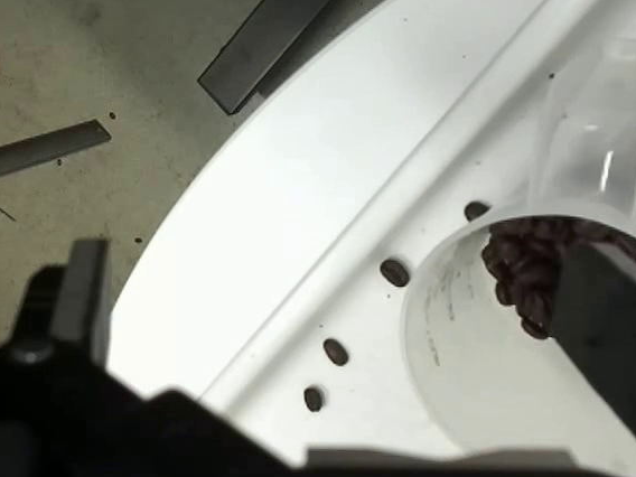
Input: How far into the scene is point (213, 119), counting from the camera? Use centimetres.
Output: approx. 118.1 centimetres
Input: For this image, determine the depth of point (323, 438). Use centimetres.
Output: approx. 38.7 centimetres
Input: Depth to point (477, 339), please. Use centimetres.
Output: approx. 30.6 centimetres
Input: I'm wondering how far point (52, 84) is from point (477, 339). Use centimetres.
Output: approx. 109.4 centimetres
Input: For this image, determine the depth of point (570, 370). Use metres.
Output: approx. 0.326 metres
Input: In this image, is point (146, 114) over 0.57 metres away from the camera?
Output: yes
